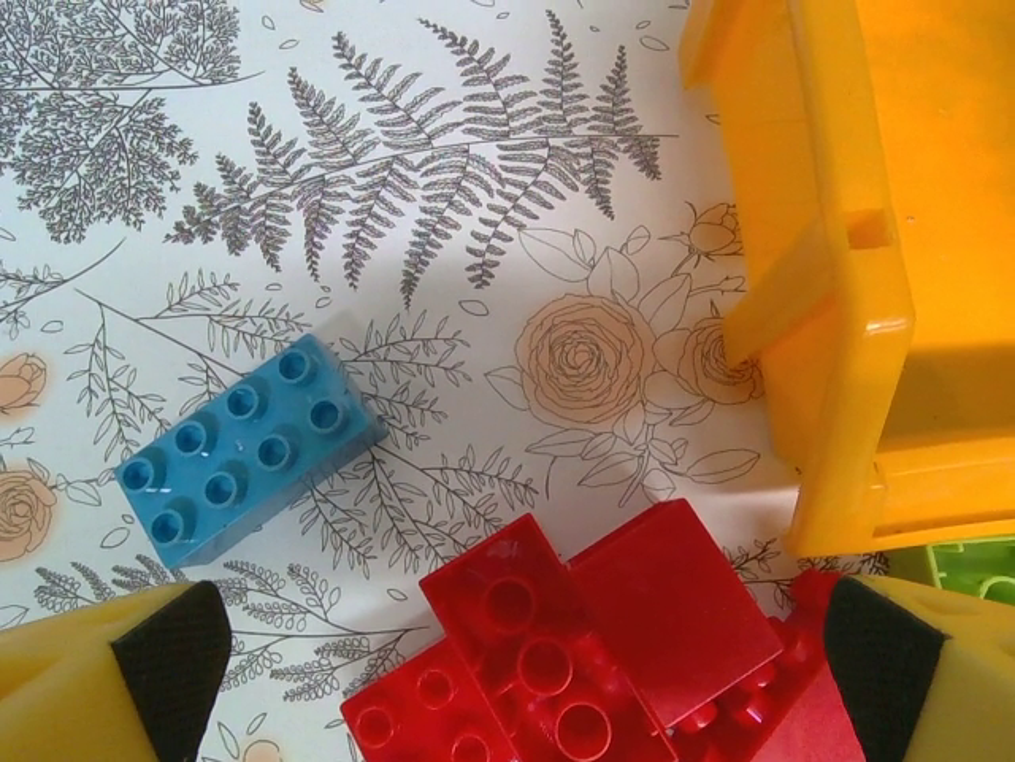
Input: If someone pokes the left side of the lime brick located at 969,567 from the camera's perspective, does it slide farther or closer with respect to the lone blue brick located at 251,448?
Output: farther
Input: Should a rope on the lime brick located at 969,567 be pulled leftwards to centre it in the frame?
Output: yes
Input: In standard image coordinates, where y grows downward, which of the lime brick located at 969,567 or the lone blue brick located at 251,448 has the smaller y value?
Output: the lone blue brick
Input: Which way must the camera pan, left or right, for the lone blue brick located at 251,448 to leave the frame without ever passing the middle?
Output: right
